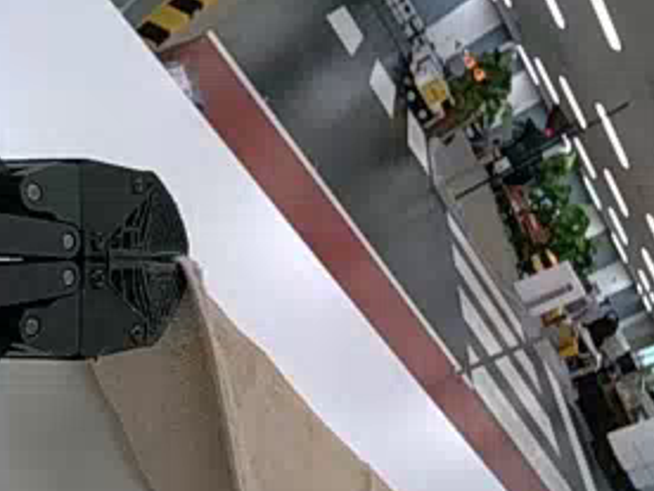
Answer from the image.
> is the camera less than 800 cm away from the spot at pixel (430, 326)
Yes.
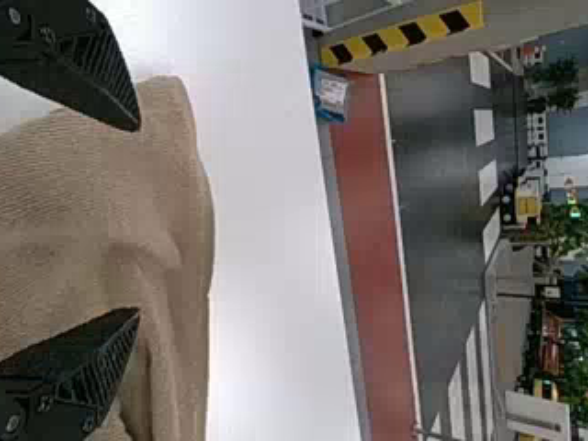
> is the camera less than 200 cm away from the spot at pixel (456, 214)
No.
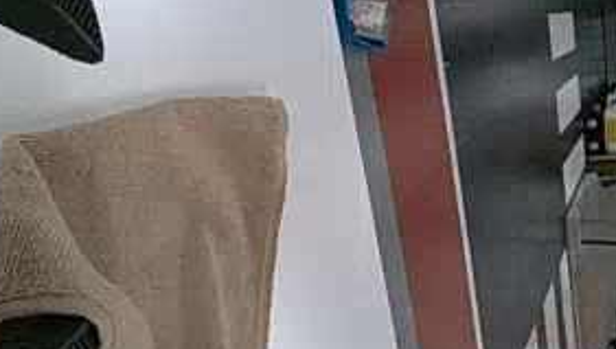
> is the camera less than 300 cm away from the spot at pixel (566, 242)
No.
